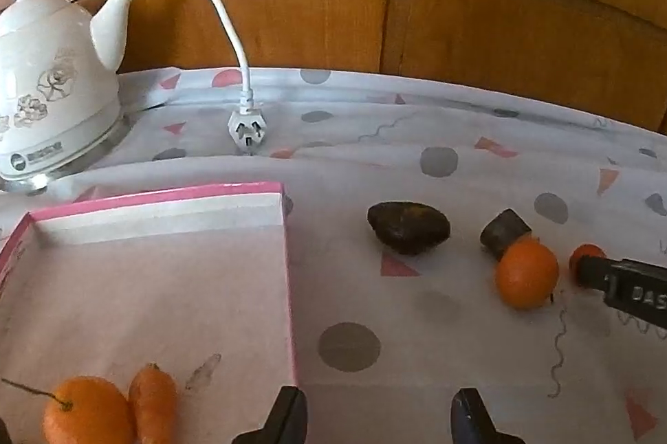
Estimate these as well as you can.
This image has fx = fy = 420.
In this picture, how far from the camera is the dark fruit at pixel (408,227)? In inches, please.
Approx. 9.5 inches.
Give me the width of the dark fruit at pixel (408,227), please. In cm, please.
Approx. 3.2 centimeters.
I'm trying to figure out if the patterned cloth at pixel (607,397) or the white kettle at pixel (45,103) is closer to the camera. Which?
The patterned cloth.
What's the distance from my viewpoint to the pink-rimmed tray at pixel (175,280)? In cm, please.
Approx. 21.9 centimeters.
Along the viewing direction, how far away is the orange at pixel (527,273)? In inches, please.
Approx. 8.7 inches.
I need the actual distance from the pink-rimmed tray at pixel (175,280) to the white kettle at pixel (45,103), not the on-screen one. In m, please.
Approx. 0.216 meters.
